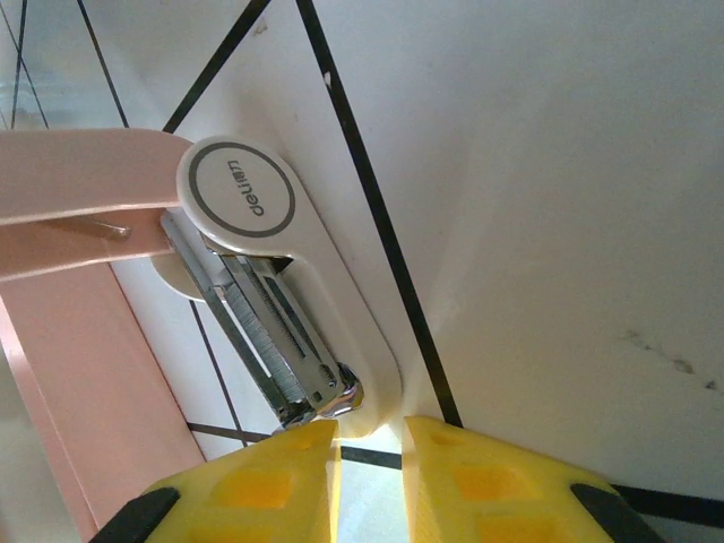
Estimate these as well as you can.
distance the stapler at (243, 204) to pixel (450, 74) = 42 mm
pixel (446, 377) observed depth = 82 mm
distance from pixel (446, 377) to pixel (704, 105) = 55 mm
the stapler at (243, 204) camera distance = 81 mm
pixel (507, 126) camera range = 61 mm
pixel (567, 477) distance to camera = 64 mm
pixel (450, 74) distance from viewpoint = 64 mm
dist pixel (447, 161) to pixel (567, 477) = 50 mm
